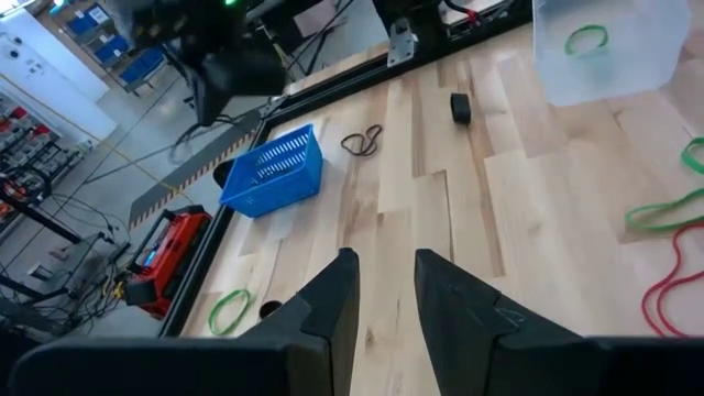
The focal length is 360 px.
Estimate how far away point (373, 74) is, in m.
0.651
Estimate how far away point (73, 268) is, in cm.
270.5
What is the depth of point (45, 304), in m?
2.489
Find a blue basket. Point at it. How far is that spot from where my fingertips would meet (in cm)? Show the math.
Where the fingertips would meet: pixel (388, 263), depth ≈ 11.0 cm
Blue basket: pixel (255, 193), depth ≈ 50.4 cm
Ahead = object depth - fingertip depth = 50.4 - 11.0 = 39.4 cm
Right of the fingertips ≈ -15.1 cm
Down from the fingertips ≈ -3.1 cm
Straight-line distance = √(ahead² + right² + down²) = √(39.4² + (-15.1)² + (-3.1)²) = 42.3 cm
